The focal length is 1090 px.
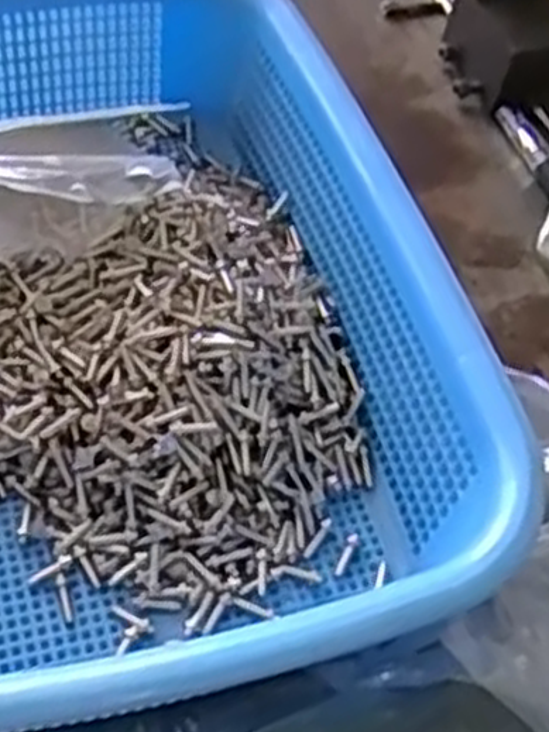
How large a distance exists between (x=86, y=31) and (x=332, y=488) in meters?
0.215

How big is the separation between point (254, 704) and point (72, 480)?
0.089 metres

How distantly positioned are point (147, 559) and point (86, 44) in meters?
0.223

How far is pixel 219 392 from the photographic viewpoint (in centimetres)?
35.8

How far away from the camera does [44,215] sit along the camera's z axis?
0.398 m

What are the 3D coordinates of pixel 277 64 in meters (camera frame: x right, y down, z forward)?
(0.001, -0.118, 0.421)

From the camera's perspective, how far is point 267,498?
1.166 ft

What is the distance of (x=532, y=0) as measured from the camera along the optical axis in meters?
0.456

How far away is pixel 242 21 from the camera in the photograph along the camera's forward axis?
431 millimetres

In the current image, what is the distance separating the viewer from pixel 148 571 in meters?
0.342

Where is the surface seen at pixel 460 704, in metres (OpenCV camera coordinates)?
(0.053, 0.097, 0.327)

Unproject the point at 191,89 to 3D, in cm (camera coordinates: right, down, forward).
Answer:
(-3.6, -12.0, 46.3)

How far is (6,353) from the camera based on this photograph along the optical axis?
0.370m

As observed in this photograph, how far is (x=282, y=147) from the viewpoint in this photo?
0.431m

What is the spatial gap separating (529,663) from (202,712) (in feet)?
0.316

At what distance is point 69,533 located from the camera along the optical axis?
346 mm

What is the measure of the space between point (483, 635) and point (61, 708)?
135 millimetres
